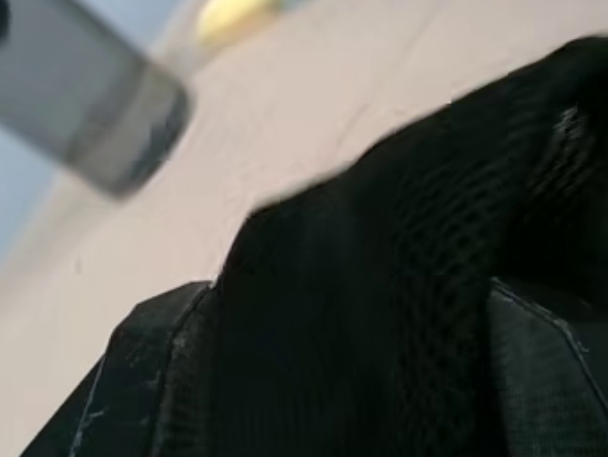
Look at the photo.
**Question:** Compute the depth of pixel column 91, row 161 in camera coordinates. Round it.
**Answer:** 0.39 meters

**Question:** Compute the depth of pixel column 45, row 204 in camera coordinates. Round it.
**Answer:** 0.56 meters

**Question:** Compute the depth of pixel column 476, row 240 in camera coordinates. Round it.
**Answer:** 0.09 meters

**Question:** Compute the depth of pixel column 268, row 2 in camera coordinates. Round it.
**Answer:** 0.40 meters

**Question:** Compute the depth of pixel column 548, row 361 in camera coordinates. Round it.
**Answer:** 0.08 meters

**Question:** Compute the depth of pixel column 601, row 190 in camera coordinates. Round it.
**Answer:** 0.11 meters

